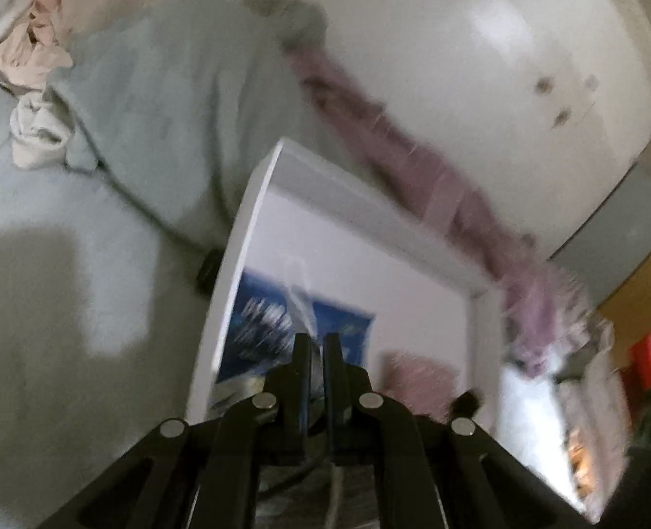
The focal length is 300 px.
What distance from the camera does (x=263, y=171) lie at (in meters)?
0.143

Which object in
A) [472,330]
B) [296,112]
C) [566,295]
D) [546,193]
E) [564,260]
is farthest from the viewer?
[564,260]

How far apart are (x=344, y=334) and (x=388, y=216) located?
8.3 cm

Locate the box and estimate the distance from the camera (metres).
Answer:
(239,249), 0.120 metres

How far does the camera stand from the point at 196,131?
0.534 ft

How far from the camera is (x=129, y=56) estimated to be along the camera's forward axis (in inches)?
5.27

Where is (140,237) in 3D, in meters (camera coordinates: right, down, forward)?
(-0.129, -0.019, 0.179)

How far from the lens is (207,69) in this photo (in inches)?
6.02

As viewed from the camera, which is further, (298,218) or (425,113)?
(425,113)

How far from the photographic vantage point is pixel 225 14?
0.159 metres

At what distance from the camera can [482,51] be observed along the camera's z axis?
0.751 meters

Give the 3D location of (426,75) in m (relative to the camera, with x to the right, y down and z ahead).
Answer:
(0.351, -0.644, 0.834)

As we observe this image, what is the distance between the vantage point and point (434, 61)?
797mm

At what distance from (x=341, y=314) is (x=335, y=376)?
92 mm

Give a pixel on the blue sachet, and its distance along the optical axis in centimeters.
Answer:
(259, 323), 14.8 centimeters

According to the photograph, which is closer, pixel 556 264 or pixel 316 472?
pixel 316 472

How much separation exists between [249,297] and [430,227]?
17.5 centimetres

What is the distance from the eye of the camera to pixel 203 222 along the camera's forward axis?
186 mm

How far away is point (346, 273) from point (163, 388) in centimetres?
13.3
